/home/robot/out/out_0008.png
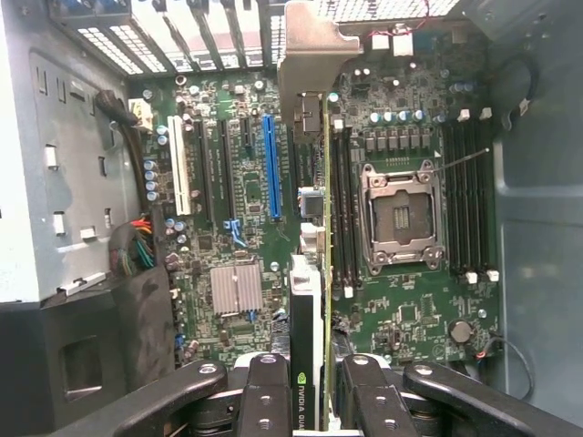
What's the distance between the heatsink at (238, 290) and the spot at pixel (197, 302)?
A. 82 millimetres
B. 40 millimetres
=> B.
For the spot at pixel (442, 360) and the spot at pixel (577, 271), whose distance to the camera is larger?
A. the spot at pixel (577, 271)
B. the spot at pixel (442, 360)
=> B.
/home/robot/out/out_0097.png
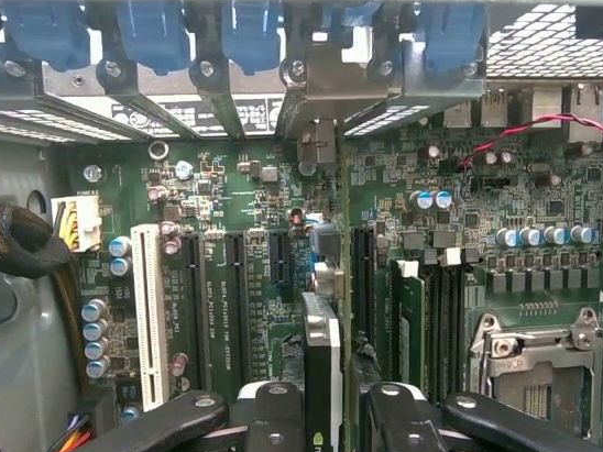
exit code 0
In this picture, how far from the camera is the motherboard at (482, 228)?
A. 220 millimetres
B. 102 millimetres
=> A.
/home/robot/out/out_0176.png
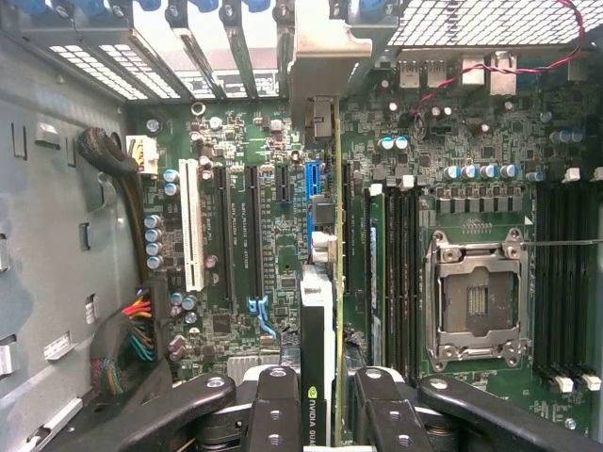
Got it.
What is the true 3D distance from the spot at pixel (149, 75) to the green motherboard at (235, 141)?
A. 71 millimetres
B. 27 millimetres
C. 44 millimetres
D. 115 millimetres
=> A.
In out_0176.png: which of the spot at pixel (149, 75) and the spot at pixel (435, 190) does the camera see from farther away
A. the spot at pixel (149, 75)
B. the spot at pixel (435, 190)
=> B.
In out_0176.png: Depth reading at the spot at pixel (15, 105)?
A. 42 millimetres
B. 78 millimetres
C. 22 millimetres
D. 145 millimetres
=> D.
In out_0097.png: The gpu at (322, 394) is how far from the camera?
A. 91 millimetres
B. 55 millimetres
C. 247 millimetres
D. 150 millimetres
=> D.
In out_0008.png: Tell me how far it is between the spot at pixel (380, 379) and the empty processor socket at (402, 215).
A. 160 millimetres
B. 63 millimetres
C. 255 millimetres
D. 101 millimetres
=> C.
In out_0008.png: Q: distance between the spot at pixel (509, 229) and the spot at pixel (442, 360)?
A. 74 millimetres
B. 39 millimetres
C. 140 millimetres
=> C.
